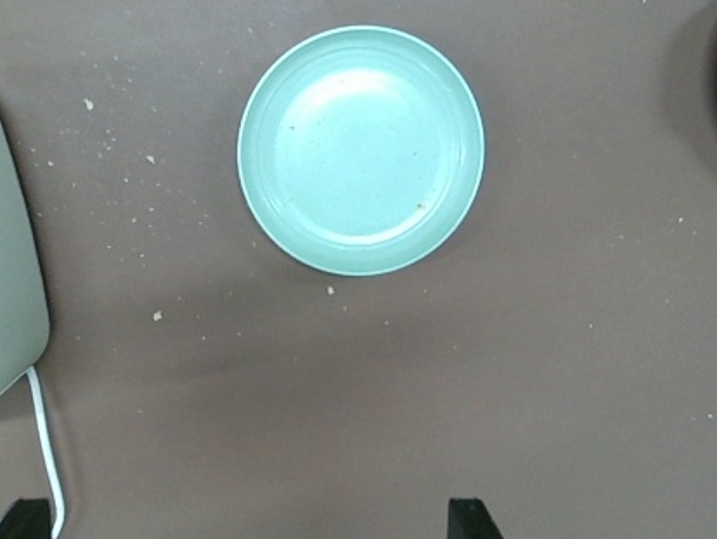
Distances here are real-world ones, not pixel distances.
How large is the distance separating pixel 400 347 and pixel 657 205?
25.5cm

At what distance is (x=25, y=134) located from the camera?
0.525m

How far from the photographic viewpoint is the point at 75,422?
22.96 inches

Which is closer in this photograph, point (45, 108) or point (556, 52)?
point (45, 108)

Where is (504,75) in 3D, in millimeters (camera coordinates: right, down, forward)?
(120, -161, 567)

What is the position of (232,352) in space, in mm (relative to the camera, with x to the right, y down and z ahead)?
(-112, 73, 588)

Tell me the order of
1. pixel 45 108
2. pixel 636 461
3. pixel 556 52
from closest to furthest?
1. pixel 45 108
2. pixel 556 52
3. pixel 636 461

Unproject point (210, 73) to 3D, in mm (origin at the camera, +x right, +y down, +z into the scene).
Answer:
(-121, -160, 535)

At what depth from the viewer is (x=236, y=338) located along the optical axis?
1.923 feet

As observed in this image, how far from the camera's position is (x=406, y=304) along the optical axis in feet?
1.966

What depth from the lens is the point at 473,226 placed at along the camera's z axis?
0.592m

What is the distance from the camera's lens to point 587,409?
0.644 m

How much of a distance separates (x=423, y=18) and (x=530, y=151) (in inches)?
5.67

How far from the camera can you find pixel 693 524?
2.248ft

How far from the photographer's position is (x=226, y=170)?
0.554 m

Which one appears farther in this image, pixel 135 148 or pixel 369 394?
pixel 369 394

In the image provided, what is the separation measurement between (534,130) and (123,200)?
351 mm

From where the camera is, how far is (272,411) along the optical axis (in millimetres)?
605

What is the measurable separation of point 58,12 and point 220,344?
30.4 cm

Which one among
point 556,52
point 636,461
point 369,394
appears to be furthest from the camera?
point 636,461

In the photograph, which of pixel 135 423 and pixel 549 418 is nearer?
pixel 135 423

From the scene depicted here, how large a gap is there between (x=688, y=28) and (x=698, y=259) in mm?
198

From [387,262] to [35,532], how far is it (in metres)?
0.451
